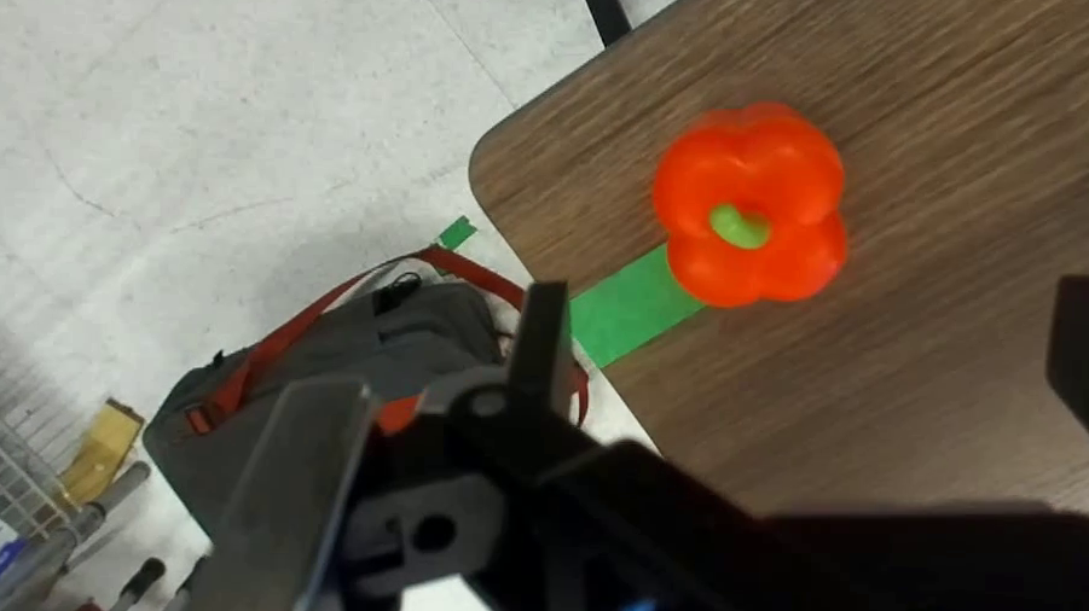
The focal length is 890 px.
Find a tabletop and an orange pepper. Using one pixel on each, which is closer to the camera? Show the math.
Tabletop: at (971, 95), depth ≈ 25.2 cm
Orange pepper: at (748, 205), depth ≈ 20.3 cm
Comparison: 20.3 < 25.2
Closer: orange pepper
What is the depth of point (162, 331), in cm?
104.8
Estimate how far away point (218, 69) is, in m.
0.961
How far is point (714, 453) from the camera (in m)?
0.290
